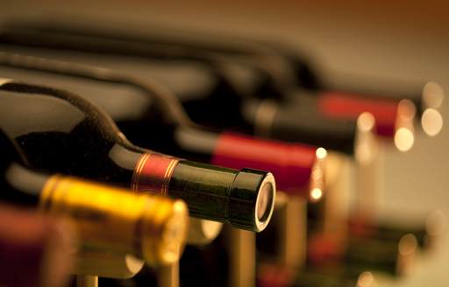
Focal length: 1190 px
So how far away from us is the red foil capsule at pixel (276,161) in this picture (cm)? approximately 57.4cm
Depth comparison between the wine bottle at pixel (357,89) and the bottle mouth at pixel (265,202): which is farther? the wine bottle
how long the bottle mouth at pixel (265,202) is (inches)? approximately 1.0in
